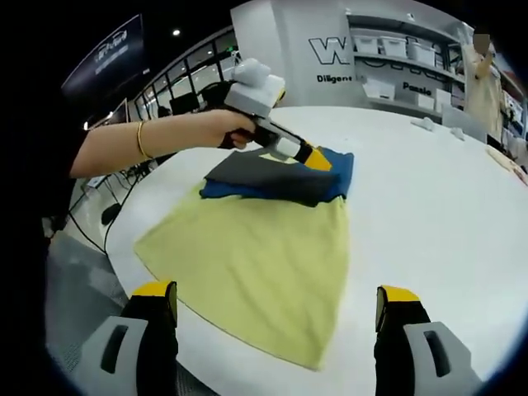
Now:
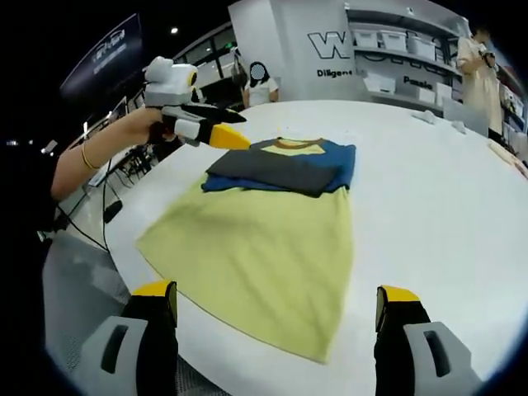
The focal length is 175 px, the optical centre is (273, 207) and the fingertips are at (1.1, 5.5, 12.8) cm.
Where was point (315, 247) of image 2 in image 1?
[311, 256]
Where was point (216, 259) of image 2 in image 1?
[214, 265]
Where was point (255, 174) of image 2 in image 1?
[253, 182]
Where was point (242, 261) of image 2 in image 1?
[238, 268]
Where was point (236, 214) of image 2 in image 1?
[234, 221]
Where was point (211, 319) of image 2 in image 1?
[207, 325]
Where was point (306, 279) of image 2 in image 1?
[301, 288]
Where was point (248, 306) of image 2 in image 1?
[244, 313]
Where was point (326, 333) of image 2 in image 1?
[320, 341]
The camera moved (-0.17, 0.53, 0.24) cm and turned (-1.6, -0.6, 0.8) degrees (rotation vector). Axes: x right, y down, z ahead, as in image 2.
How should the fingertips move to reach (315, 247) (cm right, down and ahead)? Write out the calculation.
Match in image 1: (311, 256)
Lens distortion: small
Corrected for the turn = (311, 256) rotated by (1.6, 0.6, -0.8) degrees = (313, 250)
Disparity in y = 250 - 247 = 3 px, too small to triangulate
Depth ≈ 20.0 cm
Right of the camera ≈ 5.0 cm
Down from the camera ≈ 4.8 cm
Offset = (right, down, depth) - fingertips = (5.0, 4.8, 20.0) - (1.1, 5.5, 12.8) = (3.9, -0.7, 7.2) cm
Is that point where the fingertips would close? no
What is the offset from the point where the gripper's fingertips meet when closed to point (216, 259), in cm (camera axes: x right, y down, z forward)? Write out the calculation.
Match in image 1: (214, 265)
Lens distortion: small
Corrected for the turn = (214, 265) rotated by (1.6, 0.6, -0.8) degrees = (217, 260)
Disparity in x = 217 - 216 = 1 px, too small to triangulate
Depth ≈ 21.5 cm
Right of the camera ≈ -7.5 cm
Down from the camera ≈ 6.9 cm
Offset = (right, down, depth) - fingertips = (-7.5, 6.9, 21.5) - (1.1, 5.5, 12.8) = (-8.6, 1.4, 8.7) cm
Is that point where the fingertips would close? no
